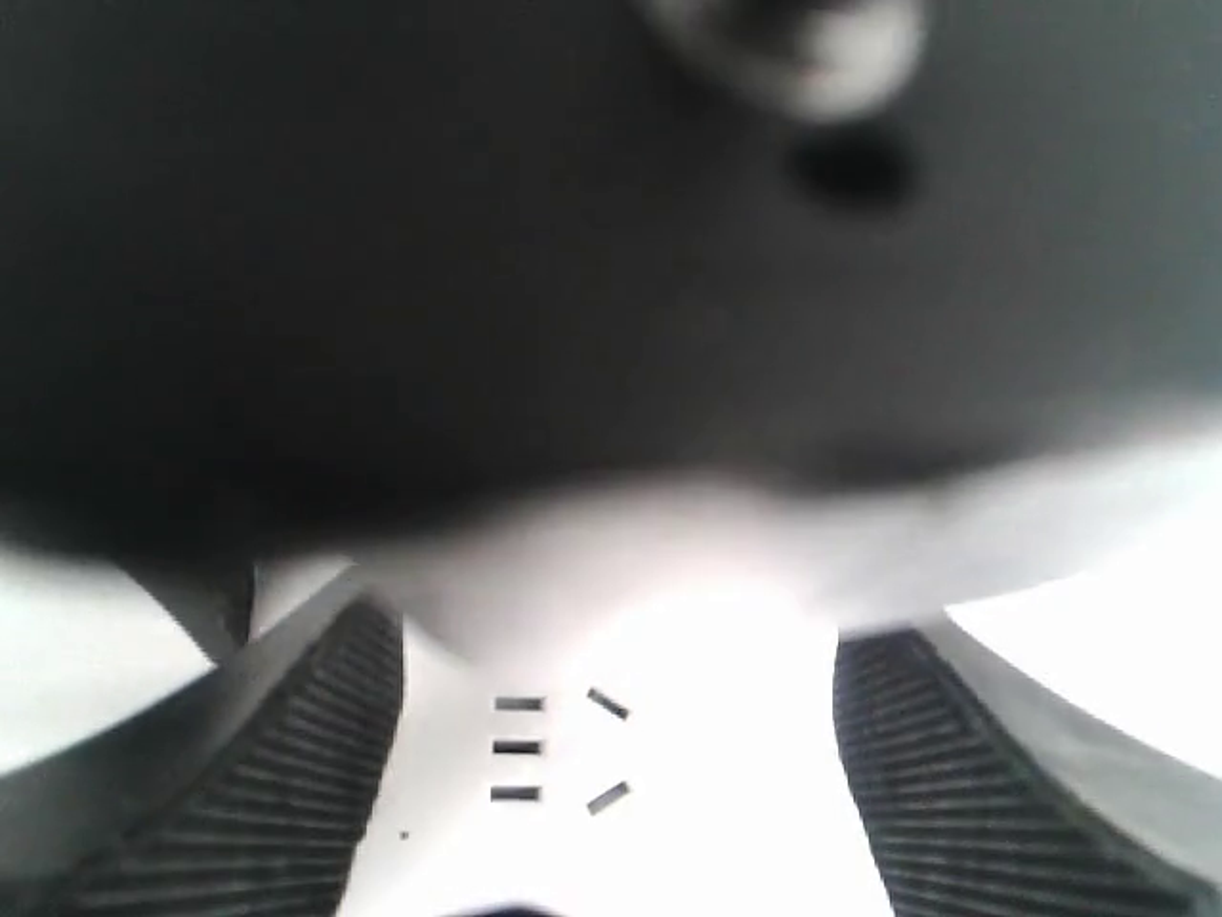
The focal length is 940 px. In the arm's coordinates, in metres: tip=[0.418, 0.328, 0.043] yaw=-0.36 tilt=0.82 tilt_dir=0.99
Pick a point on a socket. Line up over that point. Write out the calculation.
Socket: at (552, 749)
Going straight down, the gripper lands at: (566, 721)
Error right in the picture ≈ -0.003 m
Error up in the picture ≈ -0.004 m
Picture right, in the arm's axes = (cos(yaw), sin(yaw)) = (cos(-0.36), sin(-0.36)) = (0.936, -0.352)
Picture up, in the arm's axes = (-sin(yaw), cos(yaw)) = (0.352, 0.936)
Move = error right × picture right + error up × picture up = -0.003 × (0.936, -0.352) + (-0.004) × (0.352, 0.936) = (-0.004, -0.003) m
Target = tip + move = (0.418, 0.328) + (-0.004, -0.003) = (0.414, 0.325) m
Distance to move = √((-0.004)² + (-0.003)²) = 0.005 m
Lined up before the move (within 0.02 m)? 0.005 < 0.02, so yes
